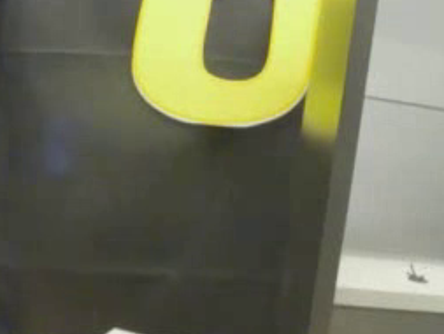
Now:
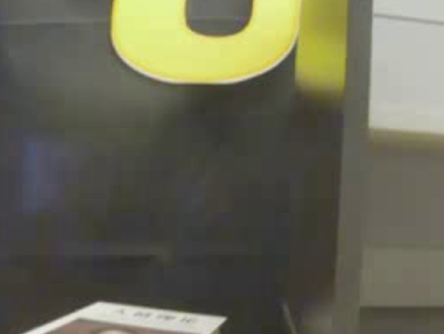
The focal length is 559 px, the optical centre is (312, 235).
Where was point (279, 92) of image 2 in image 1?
[286, 139]
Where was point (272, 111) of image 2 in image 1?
[278, 155]
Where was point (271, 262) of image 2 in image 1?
[265, 289]
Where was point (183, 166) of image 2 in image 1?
[194, 202]
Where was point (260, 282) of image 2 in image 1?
[255, 306]
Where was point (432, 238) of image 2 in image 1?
hidden
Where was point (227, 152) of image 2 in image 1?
[234, 191]
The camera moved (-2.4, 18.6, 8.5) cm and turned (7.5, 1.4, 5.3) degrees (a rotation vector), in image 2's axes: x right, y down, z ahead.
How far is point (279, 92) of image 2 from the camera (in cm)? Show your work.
Same point in image 1: (286, 139)
Lens distortion: too large to triangulate
Estimated depth ≈ 79.9 cm
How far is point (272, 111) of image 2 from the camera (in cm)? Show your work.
Same point in image 1: (278, 155)
Lens distortion: too large to triangulate
Estimated depth ≈ 79.9 cm
